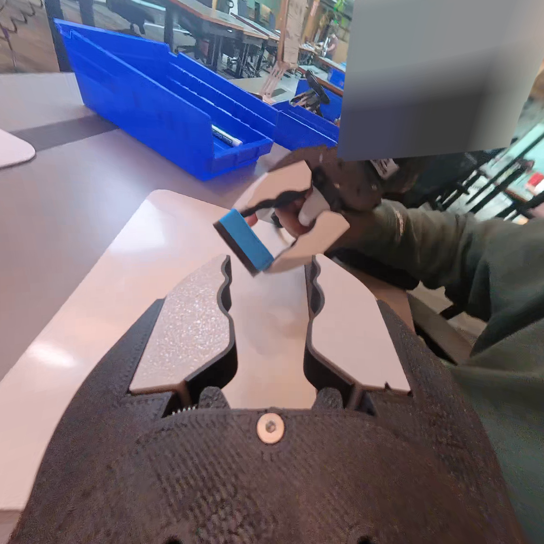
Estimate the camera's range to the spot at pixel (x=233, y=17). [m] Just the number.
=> 3.457
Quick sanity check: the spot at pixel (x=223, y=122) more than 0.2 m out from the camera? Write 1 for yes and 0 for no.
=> 1
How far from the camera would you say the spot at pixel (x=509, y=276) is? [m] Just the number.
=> 0.290
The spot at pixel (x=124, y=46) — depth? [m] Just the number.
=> 0.407
